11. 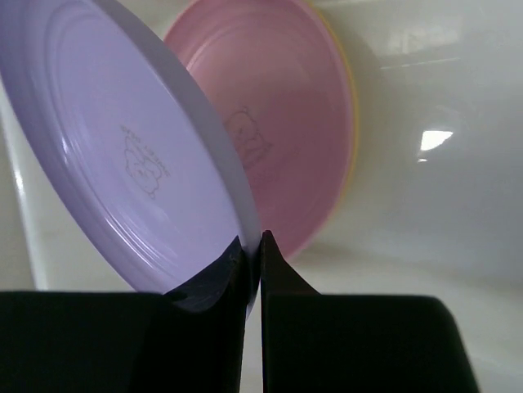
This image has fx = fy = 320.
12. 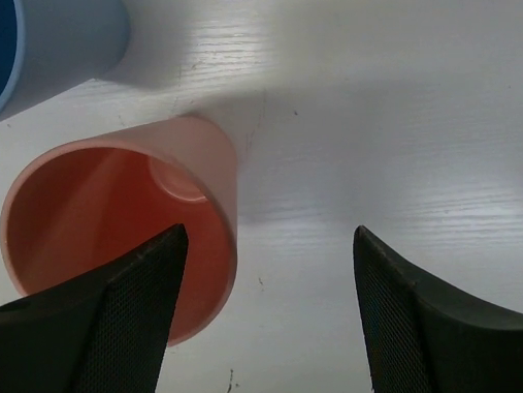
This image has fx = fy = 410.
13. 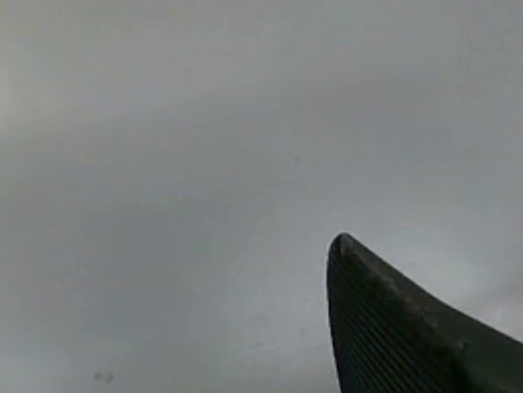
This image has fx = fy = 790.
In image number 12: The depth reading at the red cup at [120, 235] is twenty-two centimetres.
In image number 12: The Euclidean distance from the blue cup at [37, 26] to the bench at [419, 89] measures twenty-one centimetres.
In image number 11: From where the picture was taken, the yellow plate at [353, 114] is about twenty-one centimetres away.
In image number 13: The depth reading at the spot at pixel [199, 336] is thirty-seven centimetres.
